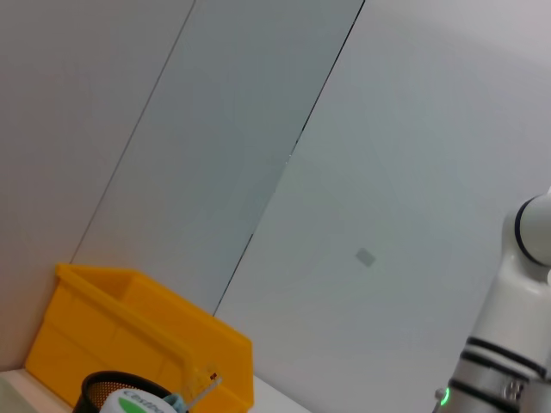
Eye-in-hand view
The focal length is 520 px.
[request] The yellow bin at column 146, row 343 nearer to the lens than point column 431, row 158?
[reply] yes
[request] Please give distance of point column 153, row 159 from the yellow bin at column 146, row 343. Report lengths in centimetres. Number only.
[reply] 21.6
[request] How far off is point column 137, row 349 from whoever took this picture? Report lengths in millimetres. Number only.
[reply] 503
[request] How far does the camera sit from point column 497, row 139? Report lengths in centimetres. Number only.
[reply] 84.2
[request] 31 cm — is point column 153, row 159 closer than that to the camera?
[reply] no
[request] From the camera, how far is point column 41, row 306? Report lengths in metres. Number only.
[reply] 0.549
